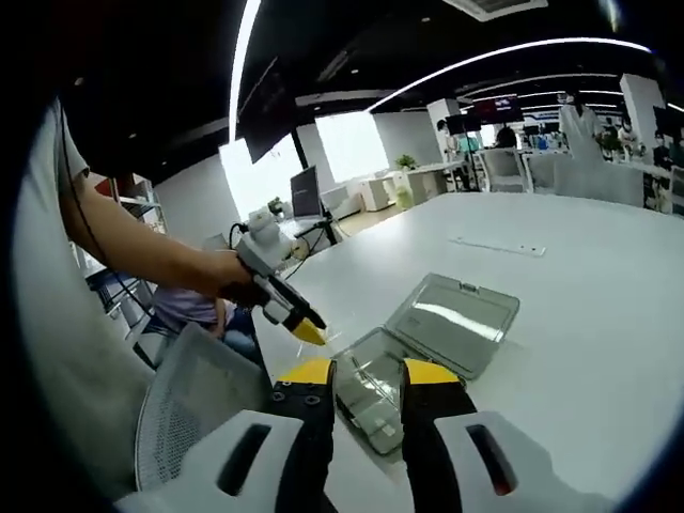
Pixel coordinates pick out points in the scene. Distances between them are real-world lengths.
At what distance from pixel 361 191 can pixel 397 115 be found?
2229 mm

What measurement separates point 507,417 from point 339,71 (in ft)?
13.39

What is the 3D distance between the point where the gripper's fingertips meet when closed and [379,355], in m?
0.22

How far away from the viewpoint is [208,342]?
0.30 meters

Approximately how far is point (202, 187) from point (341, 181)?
2758 millimetres

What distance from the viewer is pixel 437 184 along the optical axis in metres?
3.74

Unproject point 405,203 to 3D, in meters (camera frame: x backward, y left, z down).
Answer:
(-3.876, -0.799, -1.001)

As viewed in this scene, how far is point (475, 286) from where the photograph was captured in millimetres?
283

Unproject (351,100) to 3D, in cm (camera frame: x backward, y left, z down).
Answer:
(-378.7, 19.8, -325.8)

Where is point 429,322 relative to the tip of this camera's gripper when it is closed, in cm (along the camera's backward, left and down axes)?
(-16.9, -8.4, 3.2)

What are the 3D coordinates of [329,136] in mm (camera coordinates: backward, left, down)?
(-4113, 637, -2544)

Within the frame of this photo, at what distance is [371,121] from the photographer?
4.41 m

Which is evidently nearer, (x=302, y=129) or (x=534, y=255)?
(x=534, y=255)

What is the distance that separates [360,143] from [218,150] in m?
2.93

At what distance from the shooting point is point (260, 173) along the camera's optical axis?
11.516 ft

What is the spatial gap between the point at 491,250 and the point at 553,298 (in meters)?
0.24

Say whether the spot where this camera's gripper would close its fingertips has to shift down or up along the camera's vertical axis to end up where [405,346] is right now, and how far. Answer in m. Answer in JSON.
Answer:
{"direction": "down", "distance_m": 0.059}

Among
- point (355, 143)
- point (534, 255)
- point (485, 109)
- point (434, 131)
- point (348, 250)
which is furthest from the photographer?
point (434, 131)

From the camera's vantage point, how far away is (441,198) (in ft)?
3.93

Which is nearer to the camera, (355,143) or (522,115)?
(522,115)

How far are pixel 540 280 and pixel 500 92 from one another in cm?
571.5

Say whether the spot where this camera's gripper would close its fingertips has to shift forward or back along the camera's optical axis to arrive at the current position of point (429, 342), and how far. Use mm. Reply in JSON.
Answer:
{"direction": "forward", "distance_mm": 144}

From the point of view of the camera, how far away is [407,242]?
2.396 feet

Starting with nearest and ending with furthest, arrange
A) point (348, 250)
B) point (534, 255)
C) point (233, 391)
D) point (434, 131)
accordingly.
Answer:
point (233, 391)
point (534, 255)
point (348, 250)
point (434, 131)

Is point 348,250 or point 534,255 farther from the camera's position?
point 348,250

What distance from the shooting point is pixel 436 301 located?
31.5 centimetres

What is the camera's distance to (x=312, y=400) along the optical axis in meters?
0.07
